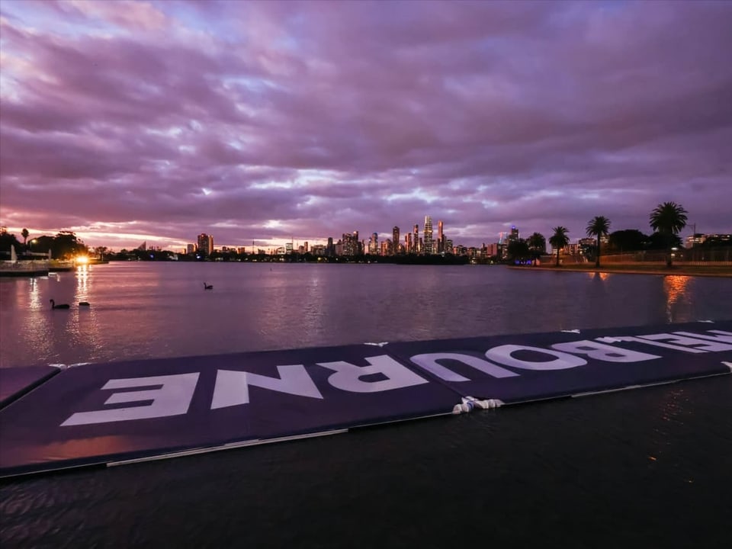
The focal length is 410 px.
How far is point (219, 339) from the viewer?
13.1 metres

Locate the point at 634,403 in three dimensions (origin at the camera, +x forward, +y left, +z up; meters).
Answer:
(6.21, -4.09, -1.97)

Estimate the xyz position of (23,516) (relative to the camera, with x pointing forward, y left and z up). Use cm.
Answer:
(356, 298, -211)

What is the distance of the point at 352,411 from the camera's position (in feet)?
17.8

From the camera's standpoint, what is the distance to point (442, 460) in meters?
4.53

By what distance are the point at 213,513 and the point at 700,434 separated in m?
5.80

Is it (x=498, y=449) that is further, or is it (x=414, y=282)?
(x=414, y=282)

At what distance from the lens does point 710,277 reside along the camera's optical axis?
2272 inches

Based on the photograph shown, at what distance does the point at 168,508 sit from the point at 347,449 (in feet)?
6.22

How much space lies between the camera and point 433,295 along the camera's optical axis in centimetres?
3195

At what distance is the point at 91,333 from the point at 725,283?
58.1m

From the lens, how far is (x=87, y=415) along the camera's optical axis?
505 cm

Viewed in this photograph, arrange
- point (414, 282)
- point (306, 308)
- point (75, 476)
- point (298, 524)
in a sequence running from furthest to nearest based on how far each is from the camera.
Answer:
point (414, 282)
point (306, 308)
point (75, 476)
point (298, 524)

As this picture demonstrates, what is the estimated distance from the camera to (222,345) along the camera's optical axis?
12039 mm

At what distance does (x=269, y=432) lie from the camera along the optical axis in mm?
4848

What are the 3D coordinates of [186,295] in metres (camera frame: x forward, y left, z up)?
(32.41, 14.24, -1.66)

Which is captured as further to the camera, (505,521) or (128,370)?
(128,370)

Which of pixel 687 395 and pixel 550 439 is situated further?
pixel 687 395

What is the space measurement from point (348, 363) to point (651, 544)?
4842mm

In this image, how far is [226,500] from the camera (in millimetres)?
3781

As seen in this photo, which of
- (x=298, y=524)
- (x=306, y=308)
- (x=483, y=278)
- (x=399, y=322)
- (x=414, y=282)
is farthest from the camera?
(x=483, y=278)

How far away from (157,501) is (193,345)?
9020mm

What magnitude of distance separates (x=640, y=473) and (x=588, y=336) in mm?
6177
